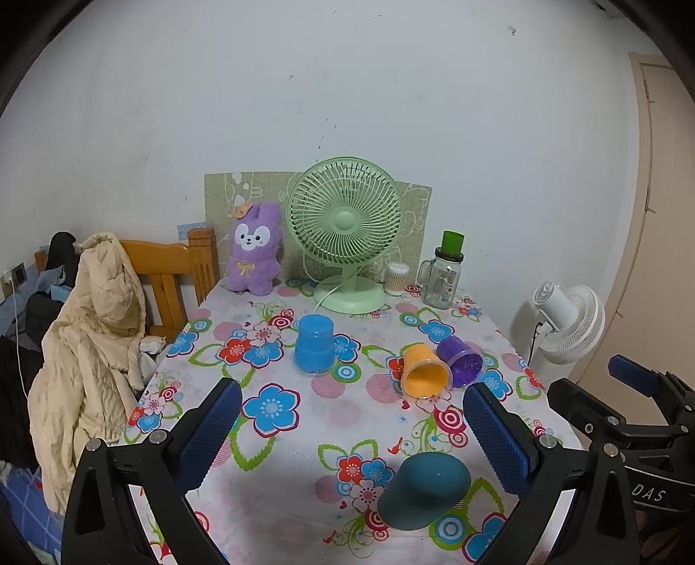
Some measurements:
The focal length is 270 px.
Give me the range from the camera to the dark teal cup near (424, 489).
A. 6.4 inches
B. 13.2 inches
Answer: A
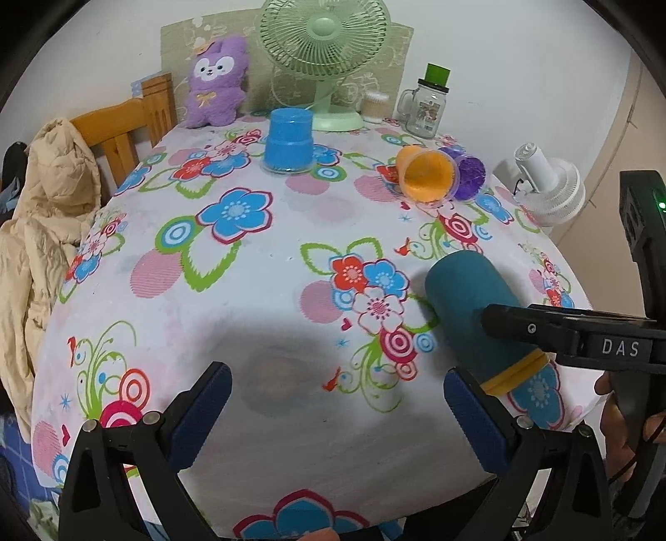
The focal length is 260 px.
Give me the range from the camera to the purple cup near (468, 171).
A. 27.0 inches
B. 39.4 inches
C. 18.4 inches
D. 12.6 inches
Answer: D
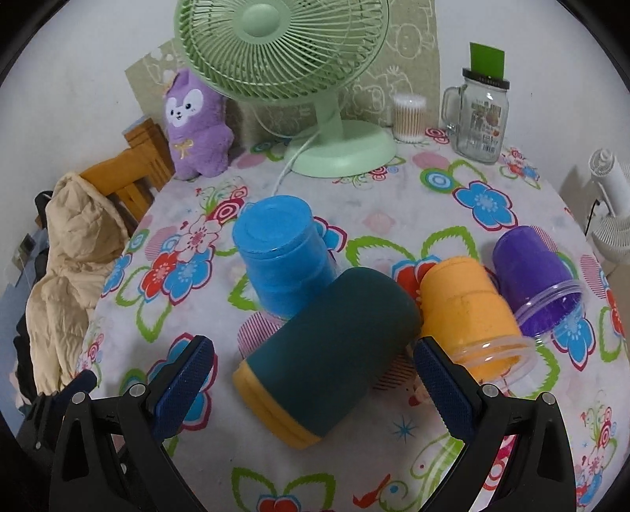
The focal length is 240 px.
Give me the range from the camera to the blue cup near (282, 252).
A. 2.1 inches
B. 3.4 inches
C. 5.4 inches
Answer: C
